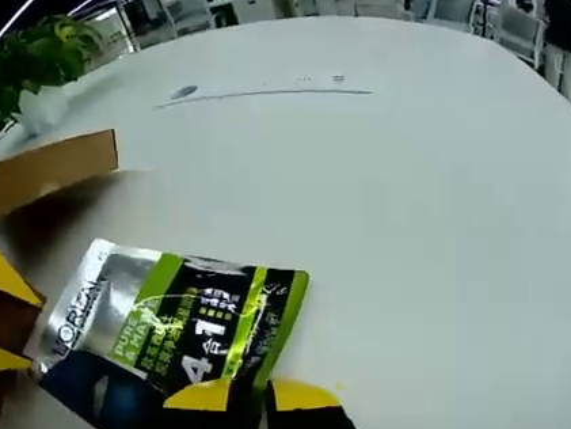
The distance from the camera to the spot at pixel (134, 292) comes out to 15.3 cm.
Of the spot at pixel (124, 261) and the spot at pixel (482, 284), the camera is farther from the spot at pixel (124, 261).
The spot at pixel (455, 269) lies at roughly 14.1 cm from the camera.
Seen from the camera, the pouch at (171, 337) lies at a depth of 13.2 cm.
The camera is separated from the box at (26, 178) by 13.6 cm.
